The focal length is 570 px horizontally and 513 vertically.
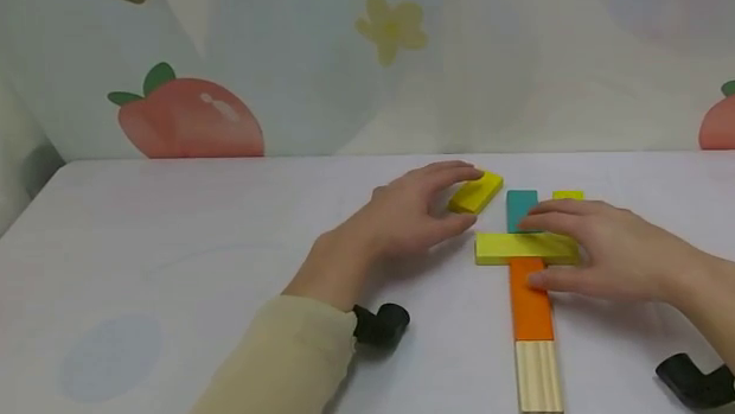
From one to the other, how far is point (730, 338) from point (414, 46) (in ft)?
1.195

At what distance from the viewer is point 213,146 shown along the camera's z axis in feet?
2.182

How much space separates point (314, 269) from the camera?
1.438 ft

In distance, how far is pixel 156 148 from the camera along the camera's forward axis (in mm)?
678

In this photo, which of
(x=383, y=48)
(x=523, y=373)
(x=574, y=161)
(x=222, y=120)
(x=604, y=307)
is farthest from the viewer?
(x=222, y=120)

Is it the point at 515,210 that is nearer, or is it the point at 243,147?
the point at 515,210

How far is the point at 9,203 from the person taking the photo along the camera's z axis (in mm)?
653

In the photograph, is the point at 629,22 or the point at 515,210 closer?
the point at 629,22

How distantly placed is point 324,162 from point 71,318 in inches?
11.24

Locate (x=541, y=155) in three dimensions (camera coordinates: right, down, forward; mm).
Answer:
(184, -61, 587)

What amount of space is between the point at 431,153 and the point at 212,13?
260 mm

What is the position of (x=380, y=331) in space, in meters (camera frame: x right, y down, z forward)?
(0.011, 0.105, 0.436)

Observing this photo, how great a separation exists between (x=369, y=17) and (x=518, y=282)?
28.7 cm

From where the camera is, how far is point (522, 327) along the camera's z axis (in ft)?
1.438

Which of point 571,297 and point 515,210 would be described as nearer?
point 571,297

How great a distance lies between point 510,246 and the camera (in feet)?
1.632

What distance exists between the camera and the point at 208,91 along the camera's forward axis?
61.3 cm

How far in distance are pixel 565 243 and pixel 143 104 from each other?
462mm

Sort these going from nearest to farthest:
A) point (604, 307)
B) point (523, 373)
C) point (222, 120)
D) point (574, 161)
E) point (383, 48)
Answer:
1. point (523, 373)
2. point (604, 307)
3. point (383, 48)
4. point (574, 161)
5. point (222, 120)

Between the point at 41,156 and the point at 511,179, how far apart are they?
1.810 feet

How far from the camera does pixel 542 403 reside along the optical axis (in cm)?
38.8

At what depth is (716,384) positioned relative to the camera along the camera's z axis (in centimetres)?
34.9

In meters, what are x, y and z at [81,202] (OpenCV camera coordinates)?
(-0.303, -0.006, 0.653)
